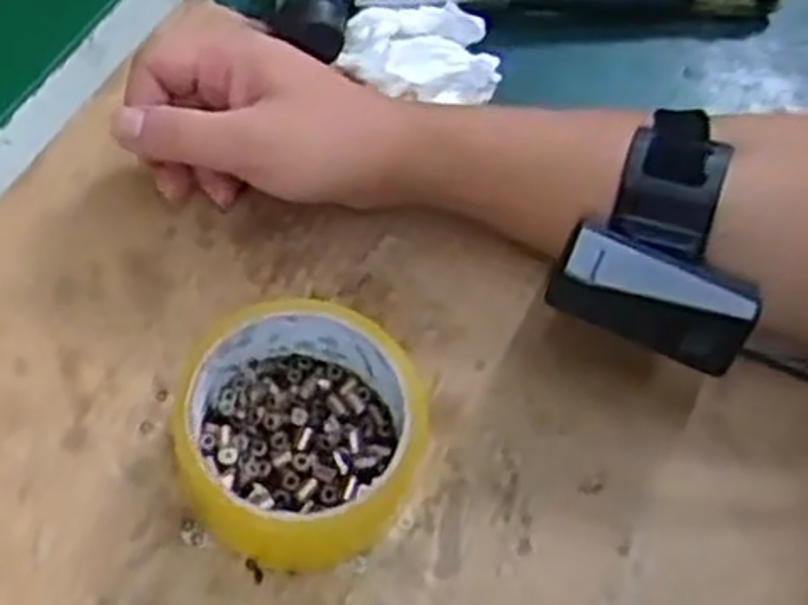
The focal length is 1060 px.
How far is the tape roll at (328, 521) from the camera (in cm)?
40.1
